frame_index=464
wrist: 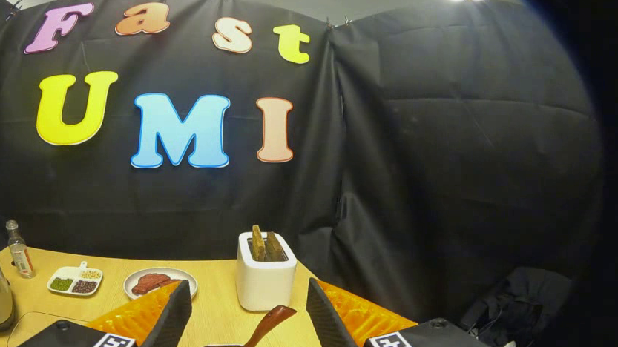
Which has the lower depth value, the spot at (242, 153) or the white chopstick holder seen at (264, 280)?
The white chopstick holder seen at (264, 280).

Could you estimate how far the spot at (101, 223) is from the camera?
Roughly 0.588 metres.

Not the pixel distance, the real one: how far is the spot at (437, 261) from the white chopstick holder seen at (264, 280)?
Roughly 0.654 metres.

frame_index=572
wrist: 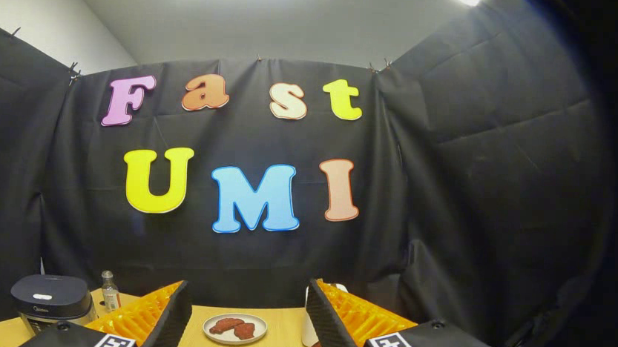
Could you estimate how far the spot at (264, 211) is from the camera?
Roughly 0.995 metres.

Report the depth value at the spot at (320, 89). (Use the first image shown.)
Roughly 1.125 metres.

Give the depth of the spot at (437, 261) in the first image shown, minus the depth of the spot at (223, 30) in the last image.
-1.577 metres.

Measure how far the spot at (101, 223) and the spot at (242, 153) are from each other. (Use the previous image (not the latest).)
Roughly 0.637 metres.

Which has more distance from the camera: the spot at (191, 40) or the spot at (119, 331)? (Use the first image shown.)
The spot at (191, 40).

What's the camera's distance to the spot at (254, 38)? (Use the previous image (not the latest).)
Roughly 0.943 metres.

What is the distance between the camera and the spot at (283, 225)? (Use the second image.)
Roughly 0.991 metres.

